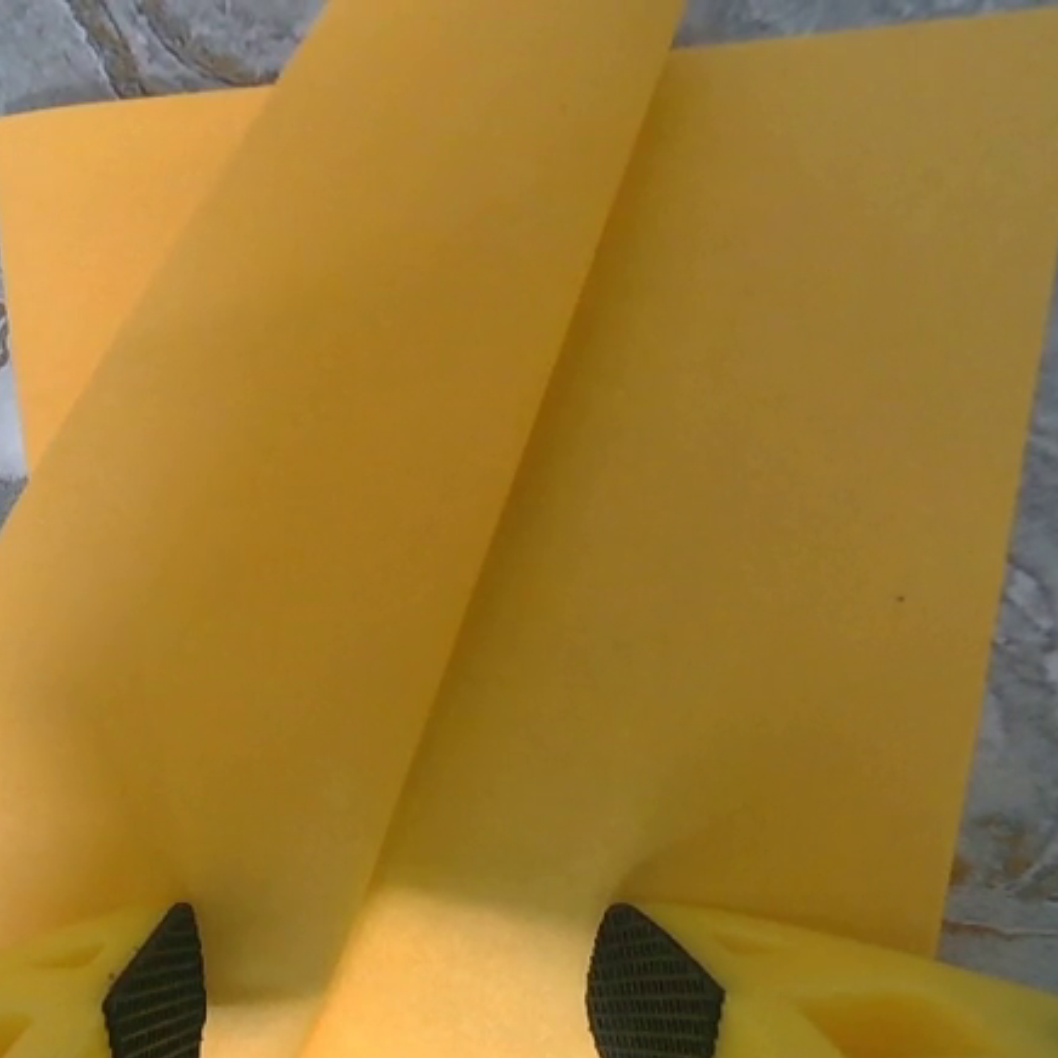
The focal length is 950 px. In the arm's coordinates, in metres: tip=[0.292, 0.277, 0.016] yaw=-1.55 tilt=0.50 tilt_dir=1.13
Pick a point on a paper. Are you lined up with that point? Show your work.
Paper: pixel (789, 486)
Spot straight below the gripper: (415, 940)
Offset right in the picture ≈ 0.031 m
Offset up in the picture ≈ 0.046 m
Picture right, in the arm's axes = (cos(yaw), sin(yaw)) = (cos(-1.55), sin(-1.55)) = (0.021, -1.000)
Picture up, in the arm's axes = (-sin(yaw), cos(yaw)) = (1.000, 0.021)
Move = offset right × picture right + offset up × picture up = 0.031 × (0.021, -1.000) + 0.046 × (1.000, 0.021) = (0.047, -0.030) m
New position = tip + move = (0.292, 0.277) + (0.047, -0.030) = (0.339, 0.247) m
Distance to move = √(0.047² + (-0.030)²) = 0.056 m
Lined up (within 0.02 m)? 0.056 ≥ 0.02, so no
